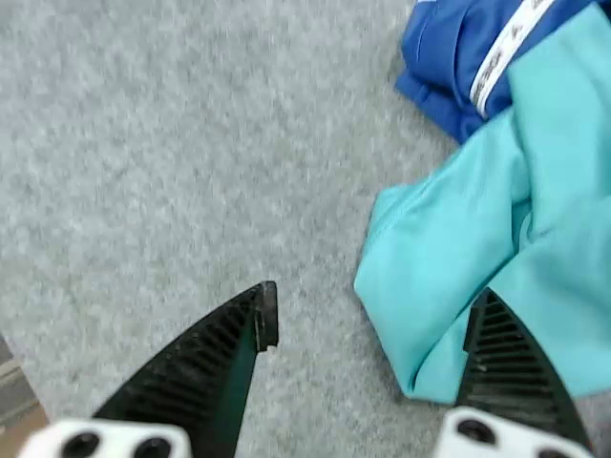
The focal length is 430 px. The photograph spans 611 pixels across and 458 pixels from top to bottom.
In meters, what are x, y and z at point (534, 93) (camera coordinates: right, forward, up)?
(0.107, 0.194, 0.058)

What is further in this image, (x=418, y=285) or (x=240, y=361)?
(x=418, y=285)

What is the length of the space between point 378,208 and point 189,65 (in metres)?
0.129

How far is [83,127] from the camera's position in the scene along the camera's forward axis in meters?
0.240

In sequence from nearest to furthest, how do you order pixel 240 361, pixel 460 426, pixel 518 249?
pixel 460 426, pixel 240 361, pixel 518 249

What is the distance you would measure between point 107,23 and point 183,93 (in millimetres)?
57

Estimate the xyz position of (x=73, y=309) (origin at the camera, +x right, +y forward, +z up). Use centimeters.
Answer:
(-12.2, 24.1, -4.7)

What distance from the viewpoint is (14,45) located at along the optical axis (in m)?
0.241

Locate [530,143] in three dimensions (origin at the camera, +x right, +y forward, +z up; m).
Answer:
(0.107, 0.197, 0.036)

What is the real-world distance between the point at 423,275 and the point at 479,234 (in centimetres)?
3.3

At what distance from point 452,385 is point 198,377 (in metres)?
0.176

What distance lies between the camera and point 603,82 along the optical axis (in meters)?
0.189

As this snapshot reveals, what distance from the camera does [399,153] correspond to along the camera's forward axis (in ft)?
0.784

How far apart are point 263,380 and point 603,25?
23.5 centimetres

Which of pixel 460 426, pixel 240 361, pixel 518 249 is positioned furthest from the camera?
pixel 518 249

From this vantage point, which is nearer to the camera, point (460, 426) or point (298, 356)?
point (460, 426)

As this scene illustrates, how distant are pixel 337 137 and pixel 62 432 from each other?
195 mm

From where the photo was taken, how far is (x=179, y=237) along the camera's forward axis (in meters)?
0.239

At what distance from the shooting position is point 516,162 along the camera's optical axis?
0.201 metres

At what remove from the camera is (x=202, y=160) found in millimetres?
238

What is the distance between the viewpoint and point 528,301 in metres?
0.212

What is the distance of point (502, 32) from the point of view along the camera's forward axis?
0.660 feet
